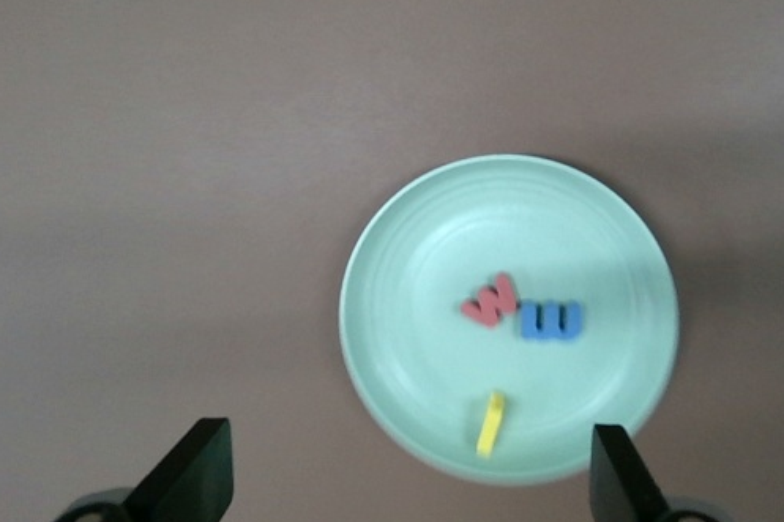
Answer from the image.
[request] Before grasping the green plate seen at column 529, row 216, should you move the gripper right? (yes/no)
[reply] yes
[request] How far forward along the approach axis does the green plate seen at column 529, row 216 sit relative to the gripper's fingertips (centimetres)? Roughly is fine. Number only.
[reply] 21
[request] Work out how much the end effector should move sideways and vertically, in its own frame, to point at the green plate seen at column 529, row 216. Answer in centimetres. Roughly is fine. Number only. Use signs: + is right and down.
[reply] 6, -5
